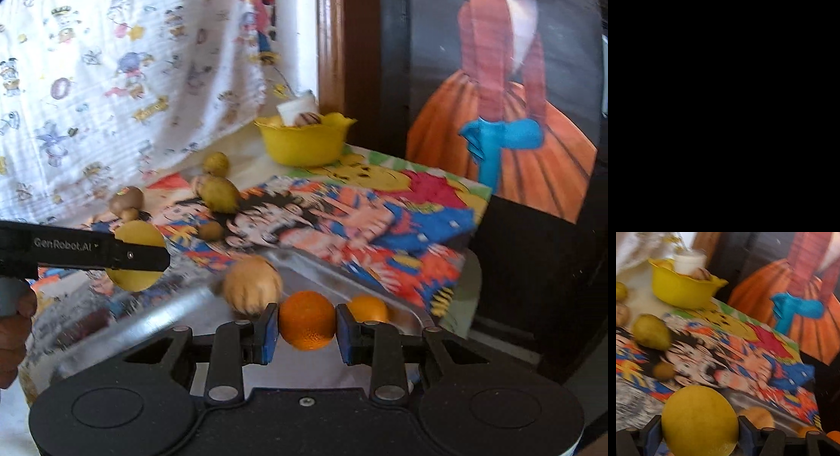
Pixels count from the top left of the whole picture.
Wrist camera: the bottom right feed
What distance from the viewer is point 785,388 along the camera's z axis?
15.64 inches

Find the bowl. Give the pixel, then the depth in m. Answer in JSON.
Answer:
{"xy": [682, 291], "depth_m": 0.489}

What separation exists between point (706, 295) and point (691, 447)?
45.7 centimetres

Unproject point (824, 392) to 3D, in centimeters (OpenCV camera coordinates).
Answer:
(54.6, 24.9, 105.5)

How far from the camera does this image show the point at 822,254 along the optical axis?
78.9cm

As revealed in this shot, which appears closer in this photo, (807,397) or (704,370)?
(704,370)

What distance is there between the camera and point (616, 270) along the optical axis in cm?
37.6

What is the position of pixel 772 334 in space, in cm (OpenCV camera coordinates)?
(14.4, -3.3, 66.5)

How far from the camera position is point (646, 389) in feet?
0.80

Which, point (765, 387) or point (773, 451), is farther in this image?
point (765, 387)

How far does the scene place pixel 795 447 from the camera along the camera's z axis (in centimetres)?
8.7

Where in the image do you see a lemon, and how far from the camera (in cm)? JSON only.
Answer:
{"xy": [699, 424], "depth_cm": 11.4}

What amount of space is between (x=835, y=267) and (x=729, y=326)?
2.012 feet

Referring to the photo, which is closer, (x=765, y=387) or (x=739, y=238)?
(x=765, y=387)

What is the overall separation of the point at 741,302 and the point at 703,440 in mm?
847

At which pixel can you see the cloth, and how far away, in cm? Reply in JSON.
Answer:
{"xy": [754, 354], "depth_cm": 45.3}

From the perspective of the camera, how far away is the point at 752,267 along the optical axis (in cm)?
85.2

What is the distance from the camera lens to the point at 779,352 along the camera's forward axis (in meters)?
0.56

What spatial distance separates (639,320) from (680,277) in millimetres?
195

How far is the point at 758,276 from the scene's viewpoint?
866 mm
